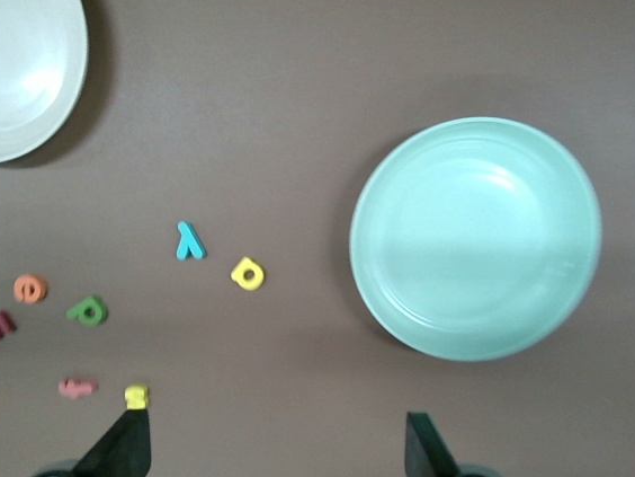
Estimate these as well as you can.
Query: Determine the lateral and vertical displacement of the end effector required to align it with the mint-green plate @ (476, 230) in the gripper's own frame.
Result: right 155 millimeters, then up 63 millimeters
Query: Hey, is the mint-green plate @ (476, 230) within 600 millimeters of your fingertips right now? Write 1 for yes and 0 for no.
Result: 1
